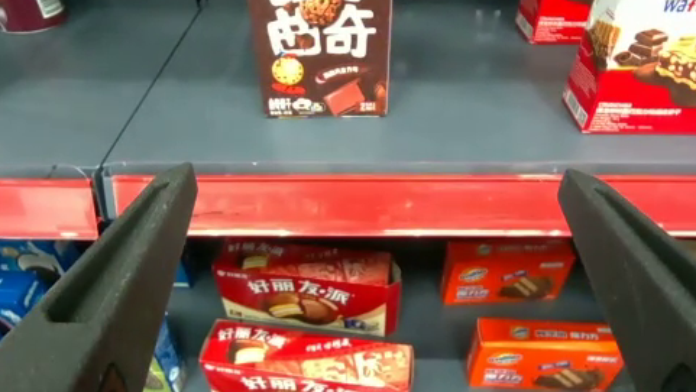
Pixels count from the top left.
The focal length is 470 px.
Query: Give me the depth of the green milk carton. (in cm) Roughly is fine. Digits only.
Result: not in view
